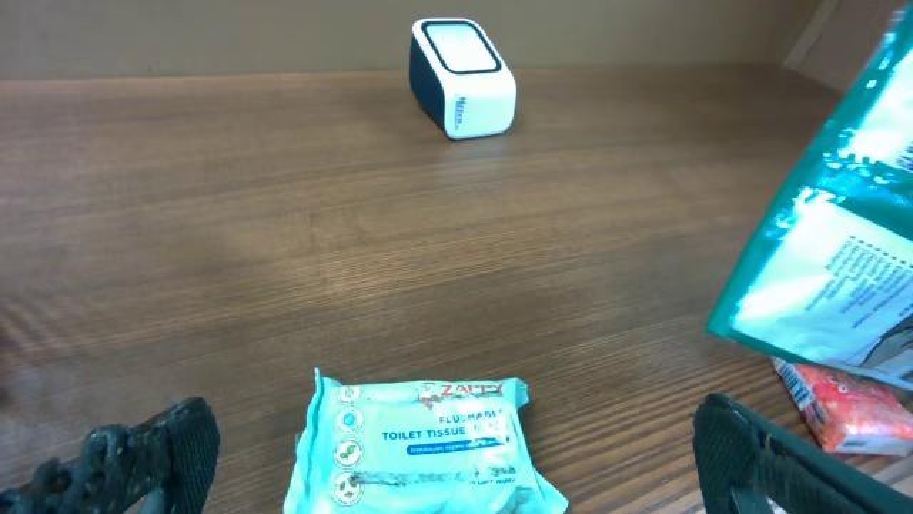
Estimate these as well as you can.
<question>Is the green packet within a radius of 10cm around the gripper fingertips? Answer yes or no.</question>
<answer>no</answer>
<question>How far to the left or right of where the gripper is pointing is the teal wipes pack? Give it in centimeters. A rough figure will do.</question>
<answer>2cm left</answer>
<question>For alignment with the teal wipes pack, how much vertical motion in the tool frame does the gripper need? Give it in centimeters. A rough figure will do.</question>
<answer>10cm down</answer>
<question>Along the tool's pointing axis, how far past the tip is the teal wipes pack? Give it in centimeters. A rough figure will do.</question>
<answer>9cm</answer>
